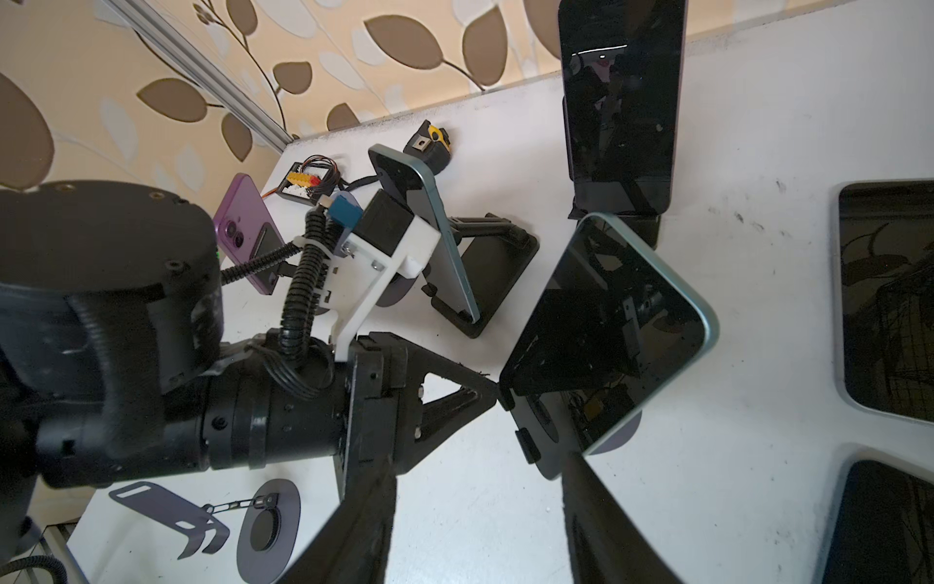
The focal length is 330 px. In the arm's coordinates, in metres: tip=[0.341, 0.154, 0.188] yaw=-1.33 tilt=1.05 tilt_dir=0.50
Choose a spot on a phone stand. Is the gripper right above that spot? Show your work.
Phone stand: at (543, 455)
Where the gripper would land: (576, 479)
Error right in the picture ≈ -0.010 m
Error up in the picture ≈ 0.012 m
Picture right, in the arm's axes = (cos(yaw), sin(yaw)) = (cos(-1.33), sin(-1.33)) = (0.238, -0.971)
Picture up, in the arm's axes = (-sin(yaw), cos(yaw)) = (0.971, 0.238)
Move = error right · picture right + error up · picture up = -0.010 · (0.238, -0.971) + 0.012 · (0.971, 0.238) = (0.009, 0.013) m
Goal = tip + move = (0.341, 0.154) + (0.009, 0.013) = (0.350, 0.167) m
Length of the move = √(0.009² + 0.013²) = 0.016 m
Lined up (within 0.02 m)? 0.016 < 0.02, so yes
